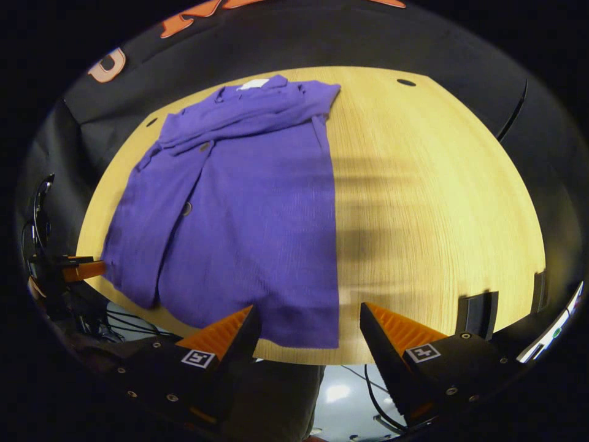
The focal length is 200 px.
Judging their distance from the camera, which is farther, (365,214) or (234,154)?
(234,154)

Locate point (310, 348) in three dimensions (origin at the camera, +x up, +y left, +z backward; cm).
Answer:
(-13.9, -1.4, -15.1)

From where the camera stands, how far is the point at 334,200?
0.692 feet

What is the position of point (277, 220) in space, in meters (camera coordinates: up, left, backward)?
(0.000, 0.018, -0.207)

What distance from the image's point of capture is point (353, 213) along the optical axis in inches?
7.94

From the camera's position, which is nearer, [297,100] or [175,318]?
[175,318]

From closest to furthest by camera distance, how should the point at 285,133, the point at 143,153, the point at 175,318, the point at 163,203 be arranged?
the point at 175,318 < the point at 163,203 < the point at 285,133 < the point at 143,153

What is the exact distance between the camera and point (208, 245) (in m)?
0.204

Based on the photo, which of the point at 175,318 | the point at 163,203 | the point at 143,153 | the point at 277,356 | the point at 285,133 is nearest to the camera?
the point at 277,356

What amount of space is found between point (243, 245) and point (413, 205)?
0.631ft

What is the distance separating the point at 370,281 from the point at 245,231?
140 millimetres

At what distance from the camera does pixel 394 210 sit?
0.636 ft

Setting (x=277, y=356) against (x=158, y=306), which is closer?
(x=277, y=356)

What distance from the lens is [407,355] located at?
5.8cm

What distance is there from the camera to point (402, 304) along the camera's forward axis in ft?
0.498

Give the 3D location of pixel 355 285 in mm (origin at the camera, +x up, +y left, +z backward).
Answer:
(-69, -57, -170)

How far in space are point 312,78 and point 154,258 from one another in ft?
1.829

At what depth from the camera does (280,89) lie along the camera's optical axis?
0.356 meters

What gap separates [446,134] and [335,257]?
30.5cm

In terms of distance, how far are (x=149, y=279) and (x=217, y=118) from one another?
1.070 feet

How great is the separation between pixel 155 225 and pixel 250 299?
0.176 metres

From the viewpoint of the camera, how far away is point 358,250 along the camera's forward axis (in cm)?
18.4

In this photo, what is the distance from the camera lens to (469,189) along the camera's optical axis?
0.595ft
